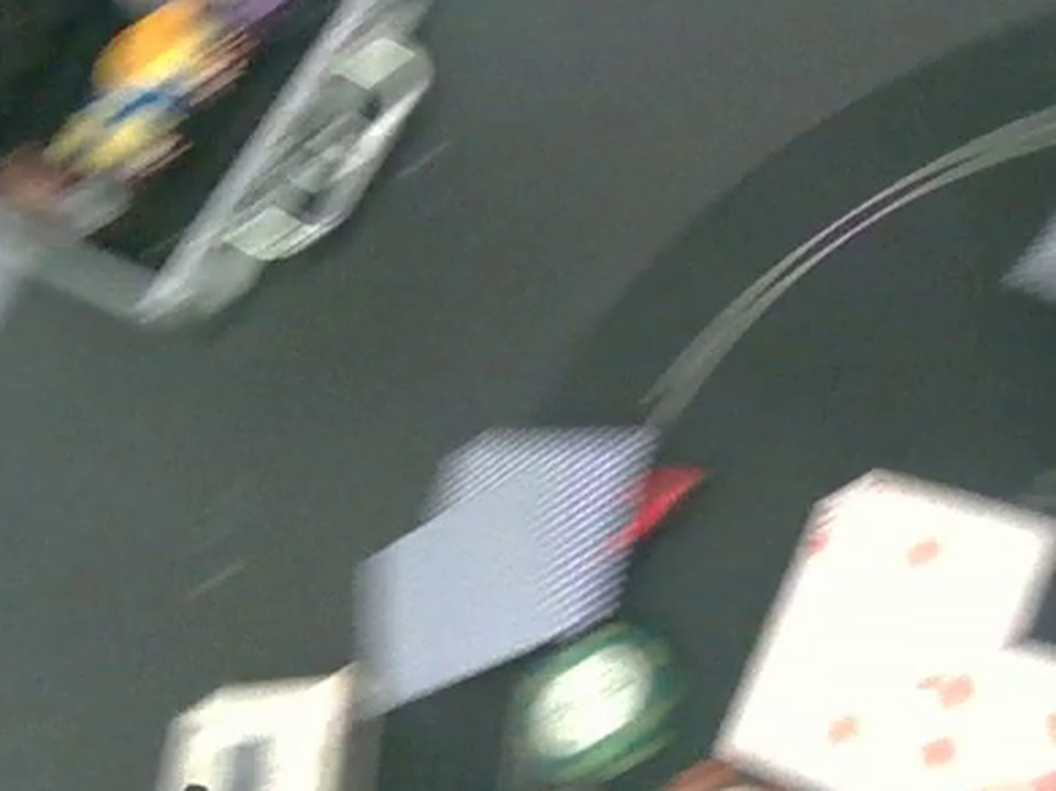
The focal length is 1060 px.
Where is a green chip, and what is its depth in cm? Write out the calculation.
Position in the image: (594, 711)
Edge pixels: (569, 648), (628, 766)
Span in the image = √((628 − 569)² + (766 − 648)²) = 132 px
Real span ≈ 4.1 cm
Distance from the camera = focal length × real span / span in the image = 1060 × 4.1 / 132 = 32.9 cm
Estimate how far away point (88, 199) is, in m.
0.541
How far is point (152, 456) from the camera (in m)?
0.483
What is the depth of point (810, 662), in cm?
30.7
